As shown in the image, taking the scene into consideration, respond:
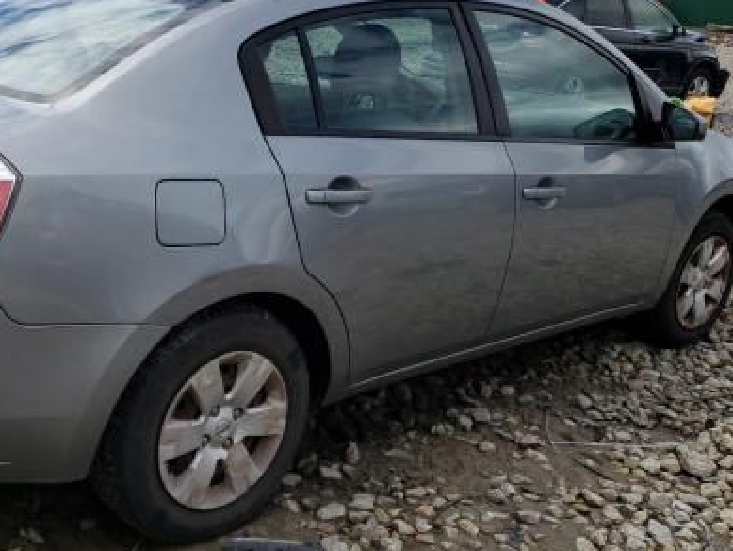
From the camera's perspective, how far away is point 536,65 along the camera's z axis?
3644mm

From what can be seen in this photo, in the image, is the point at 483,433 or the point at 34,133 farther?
the point at 483,433

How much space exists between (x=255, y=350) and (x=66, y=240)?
0.66 meters

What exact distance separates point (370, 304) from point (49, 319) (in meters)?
1.04

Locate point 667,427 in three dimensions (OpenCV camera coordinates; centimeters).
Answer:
(118, 59, 406)

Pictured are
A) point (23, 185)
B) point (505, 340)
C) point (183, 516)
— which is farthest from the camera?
point (505, 340)

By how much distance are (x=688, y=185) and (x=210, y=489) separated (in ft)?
8.37

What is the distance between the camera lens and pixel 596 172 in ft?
12.3

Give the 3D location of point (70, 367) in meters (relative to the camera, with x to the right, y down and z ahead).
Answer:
(-0.70, 0.22, 2.31)

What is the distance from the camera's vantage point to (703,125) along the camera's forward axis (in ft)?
14.3

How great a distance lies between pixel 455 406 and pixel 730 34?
35.3 meters

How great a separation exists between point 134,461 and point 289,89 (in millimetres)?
1102

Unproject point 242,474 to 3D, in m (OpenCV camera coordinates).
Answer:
(-0.35, 0.56, 2.80)

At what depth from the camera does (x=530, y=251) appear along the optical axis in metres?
3.51

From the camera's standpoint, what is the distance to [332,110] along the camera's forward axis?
290 cm

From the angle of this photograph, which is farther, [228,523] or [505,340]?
[505,340]

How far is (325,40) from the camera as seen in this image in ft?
9.62

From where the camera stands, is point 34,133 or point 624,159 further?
point 624,159

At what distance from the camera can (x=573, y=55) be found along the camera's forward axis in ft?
12.7

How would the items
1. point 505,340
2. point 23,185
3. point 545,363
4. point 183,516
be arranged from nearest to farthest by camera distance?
point 23,185 → point 183,516 → point 505,340 → point 545,363

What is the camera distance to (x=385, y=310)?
10.0 ft

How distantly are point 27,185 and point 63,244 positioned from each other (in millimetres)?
156

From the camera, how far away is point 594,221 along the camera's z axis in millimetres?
3775
